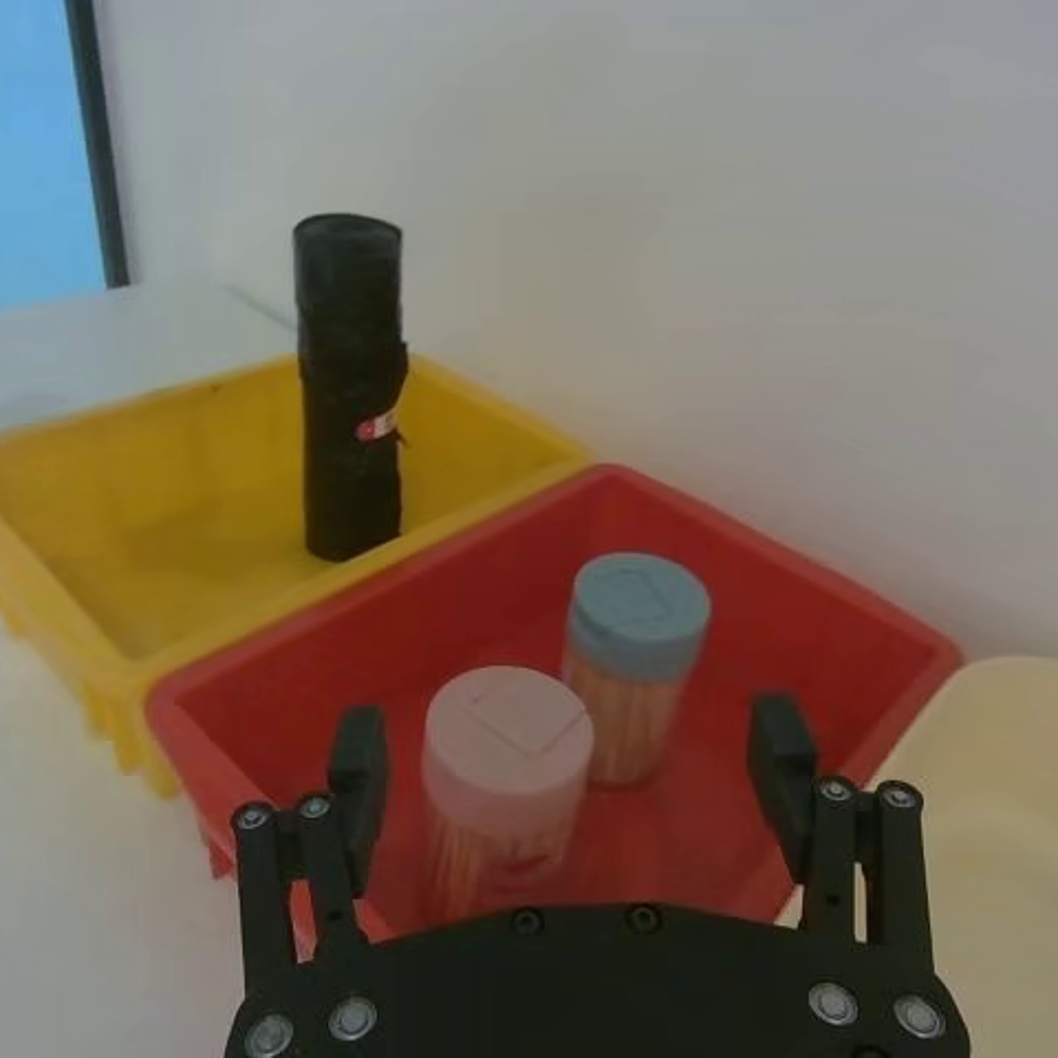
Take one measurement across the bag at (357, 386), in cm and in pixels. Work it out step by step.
Actual size ~ 4.5 cm
Endpoints: (303, 389), (404, 385)
Size in pixels = sqrt((404 - 303)**2 + (389 - 385)**2) = 101 px
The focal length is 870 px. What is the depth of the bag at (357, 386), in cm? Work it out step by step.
Depth = focal length * actual size / size in pixels = 870 * 4.5 / 101 = 38.8 cm
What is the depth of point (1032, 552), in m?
0.354
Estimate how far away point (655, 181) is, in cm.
41.1
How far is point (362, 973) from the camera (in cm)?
10.5
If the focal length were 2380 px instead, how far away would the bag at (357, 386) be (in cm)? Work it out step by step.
Depth = focal length * actual size / size in pixels = 2380 * 4.5 / 101 = 106.0 cm
